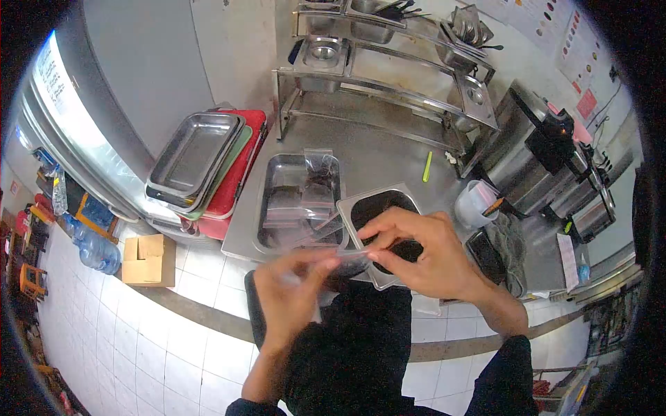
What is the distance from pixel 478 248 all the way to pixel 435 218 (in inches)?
16.99

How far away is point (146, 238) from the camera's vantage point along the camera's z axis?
103.9 centimetres

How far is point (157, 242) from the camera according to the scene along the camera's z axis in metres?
1.058

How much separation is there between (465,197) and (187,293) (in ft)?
5.109

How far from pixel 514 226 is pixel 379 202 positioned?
1.751 feet

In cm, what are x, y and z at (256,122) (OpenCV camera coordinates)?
(-20.3, -27.3, 56.6)

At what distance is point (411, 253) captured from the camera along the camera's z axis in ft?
0.652

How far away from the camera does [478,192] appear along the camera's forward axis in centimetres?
46.5

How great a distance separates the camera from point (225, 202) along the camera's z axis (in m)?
0.500

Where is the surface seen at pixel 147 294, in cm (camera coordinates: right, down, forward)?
(-138.3, 61.7, 113.8)

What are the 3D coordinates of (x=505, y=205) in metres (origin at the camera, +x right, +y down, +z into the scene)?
(0.615, -0.032, 0.530)

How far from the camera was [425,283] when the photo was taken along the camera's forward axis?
0.182m

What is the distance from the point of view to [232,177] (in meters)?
0.500

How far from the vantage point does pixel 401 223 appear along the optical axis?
0.180 meters

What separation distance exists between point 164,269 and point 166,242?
201 mm

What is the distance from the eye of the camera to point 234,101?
0.702 meters

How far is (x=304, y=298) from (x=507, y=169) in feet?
2.314
